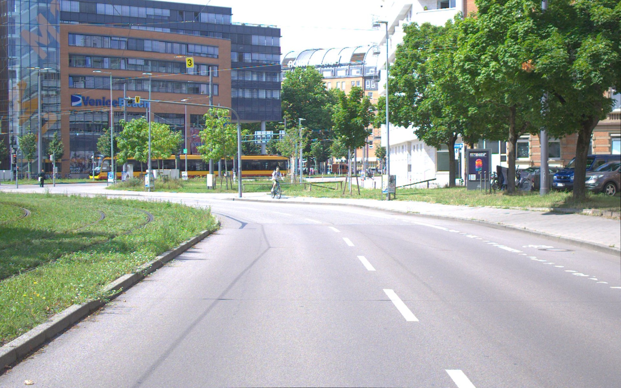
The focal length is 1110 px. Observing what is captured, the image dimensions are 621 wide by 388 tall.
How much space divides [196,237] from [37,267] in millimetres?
7568

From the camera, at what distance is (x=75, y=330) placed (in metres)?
10.1

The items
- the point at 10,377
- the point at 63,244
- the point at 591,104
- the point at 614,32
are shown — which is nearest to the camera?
the point at 10,377

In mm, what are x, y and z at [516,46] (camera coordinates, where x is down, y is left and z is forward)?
(-4381, -6389, 34028)

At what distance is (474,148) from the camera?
7694 cm

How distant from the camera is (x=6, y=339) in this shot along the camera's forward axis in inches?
357

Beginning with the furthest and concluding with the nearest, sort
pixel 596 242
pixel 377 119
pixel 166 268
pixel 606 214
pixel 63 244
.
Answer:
pixel 377 119 → pixel 606 214 → pixel 596 242 → pixel 63 244 → pixel 166 268

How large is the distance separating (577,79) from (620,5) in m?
6.87

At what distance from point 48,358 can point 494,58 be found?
27.8 meters

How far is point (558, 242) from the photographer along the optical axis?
25119mm

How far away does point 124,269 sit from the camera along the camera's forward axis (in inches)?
576

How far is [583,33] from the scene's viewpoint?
31.3 m

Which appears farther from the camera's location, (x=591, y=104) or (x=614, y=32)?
(x=591, y=104)

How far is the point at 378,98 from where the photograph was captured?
6077 cm

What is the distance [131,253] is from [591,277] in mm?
6866

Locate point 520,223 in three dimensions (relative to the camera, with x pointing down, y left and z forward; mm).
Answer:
(951, -6076, 31747)

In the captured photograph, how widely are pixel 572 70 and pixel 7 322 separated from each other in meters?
25.8

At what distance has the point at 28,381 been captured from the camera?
773 centimetres

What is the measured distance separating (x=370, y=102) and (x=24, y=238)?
4121 cm

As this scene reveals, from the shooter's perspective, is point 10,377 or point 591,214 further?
point 591,214

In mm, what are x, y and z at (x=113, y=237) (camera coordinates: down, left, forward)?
(911, 3782, 21529)

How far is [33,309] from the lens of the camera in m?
10.1

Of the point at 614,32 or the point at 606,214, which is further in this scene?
the point at 606,214
